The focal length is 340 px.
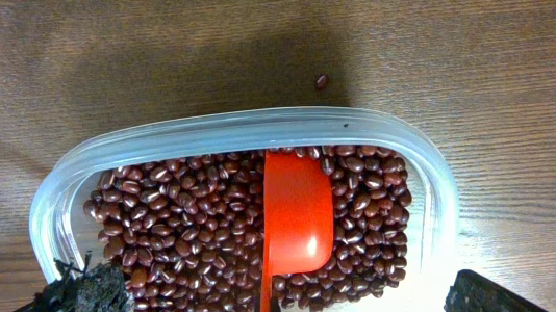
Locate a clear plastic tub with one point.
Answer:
(222,131)

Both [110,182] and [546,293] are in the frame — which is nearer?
[110,182]

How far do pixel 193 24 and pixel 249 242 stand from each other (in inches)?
4.34

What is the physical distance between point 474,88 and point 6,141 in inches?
10.26

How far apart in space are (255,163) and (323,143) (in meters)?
0.045

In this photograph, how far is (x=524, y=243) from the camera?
8.54 inches

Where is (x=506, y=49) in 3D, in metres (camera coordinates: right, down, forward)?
(0.120, -0.056, 0.172)

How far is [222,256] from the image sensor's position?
0.517 feet

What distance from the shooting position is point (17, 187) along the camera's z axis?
0.670ft

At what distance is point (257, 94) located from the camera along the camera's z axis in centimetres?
18.2

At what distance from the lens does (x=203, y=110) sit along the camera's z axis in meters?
0.186

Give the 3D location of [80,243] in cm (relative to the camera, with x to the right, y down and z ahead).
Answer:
(-8.0, 3.6, 14.0)

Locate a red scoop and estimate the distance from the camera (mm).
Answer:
[297,224], 135 mm

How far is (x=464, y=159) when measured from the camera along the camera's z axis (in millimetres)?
195

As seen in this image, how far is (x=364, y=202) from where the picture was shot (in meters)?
0.145

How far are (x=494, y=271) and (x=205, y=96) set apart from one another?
0.223 meters

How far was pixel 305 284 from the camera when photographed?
0.161 metres

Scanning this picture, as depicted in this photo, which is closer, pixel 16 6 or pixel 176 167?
pixel 176 167

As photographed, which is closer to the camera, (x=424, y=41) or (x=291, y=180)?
(x=291, y=180)
